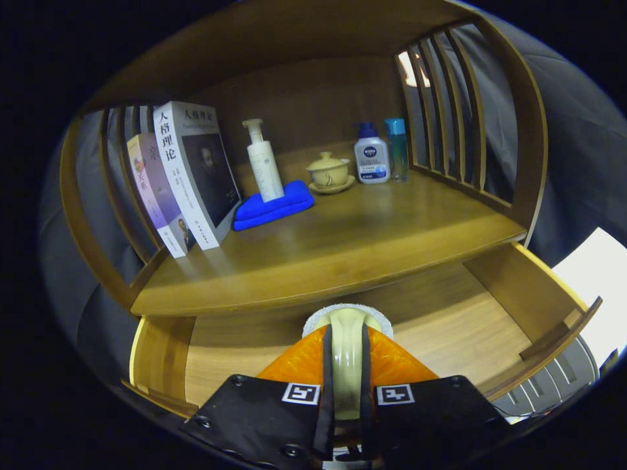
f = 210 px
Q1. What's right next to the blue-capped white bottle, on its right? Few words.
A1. a teal-capped bottle

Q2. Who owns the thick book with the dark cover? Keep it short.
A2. can't tell from the photo

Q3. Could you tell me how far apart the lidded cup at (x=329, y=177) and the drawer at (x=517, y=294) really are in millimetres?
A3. 351

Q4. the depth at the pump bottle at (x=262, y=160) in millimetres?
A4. 353

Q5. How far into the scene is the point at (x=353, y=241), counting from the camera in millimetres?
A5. 230

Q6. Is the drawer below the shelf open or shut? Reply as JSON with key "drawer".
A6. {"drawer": "open"}

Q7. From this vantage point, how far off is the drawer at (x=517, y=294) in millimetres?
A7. 158

